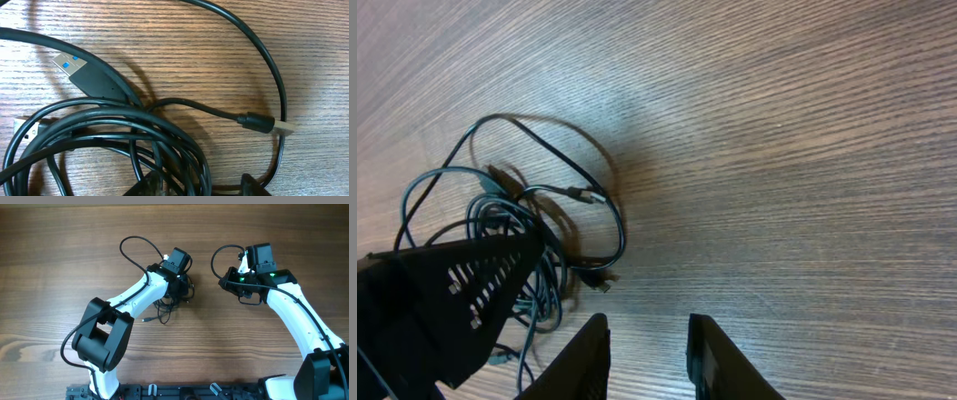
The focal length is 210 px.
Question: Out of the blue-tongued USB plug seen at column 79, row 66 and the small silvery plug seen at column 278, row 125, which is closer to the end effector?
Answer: The small silvery plug

